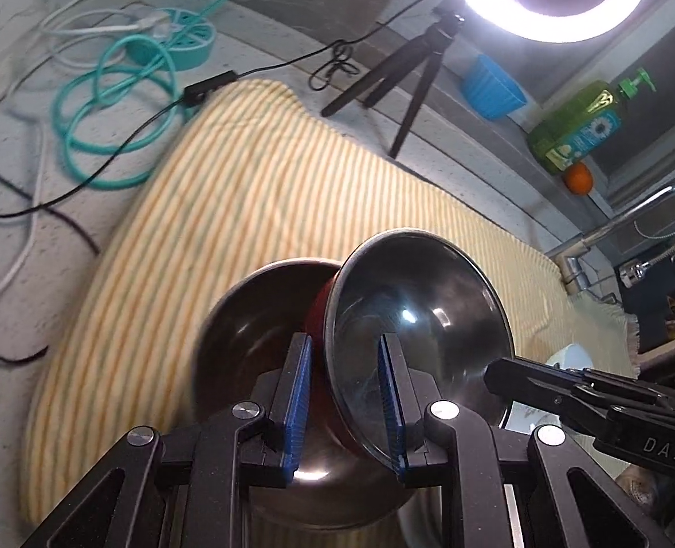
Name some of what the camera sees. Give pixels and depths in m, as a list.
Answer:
- steel bowl [251,330]: 0.166 m
- red bowl [415,312]: 0.184 m

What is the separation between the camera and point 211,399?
14.0 cm

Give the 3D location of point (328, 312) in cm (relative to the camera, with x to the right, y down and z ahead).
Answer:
(-0.3, 1.3, 12.2)

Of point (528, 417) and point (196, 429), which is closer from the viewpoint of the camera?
point (196, 429)

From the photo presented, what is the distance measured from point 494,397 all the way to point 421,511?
107 millimetres

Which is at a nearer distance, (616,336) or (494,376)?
(494,376)

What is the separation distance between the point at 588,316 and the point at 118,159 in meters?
0.706

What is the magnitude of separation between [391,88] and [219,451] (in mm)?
464

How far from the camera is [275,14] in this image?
1.230 ft

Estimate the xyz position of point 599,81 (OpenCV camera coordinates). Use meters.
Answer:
(0.443, -0.319, 0.406)

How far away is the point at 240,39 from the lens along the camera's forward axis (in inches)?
15.66

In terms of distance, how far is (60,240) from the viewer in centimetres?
20.4

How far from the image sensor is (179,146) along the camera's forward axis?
0.245 meters

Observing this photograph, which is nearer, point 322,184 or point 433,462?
point 433,462

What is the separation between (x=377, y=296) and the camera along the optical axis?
176 millimetres

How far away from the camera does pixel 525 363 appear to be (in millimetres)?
152

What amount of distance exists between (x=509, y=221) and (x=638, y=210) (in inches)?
9.10

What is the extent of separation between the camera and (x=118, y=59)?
27.2 centimetres
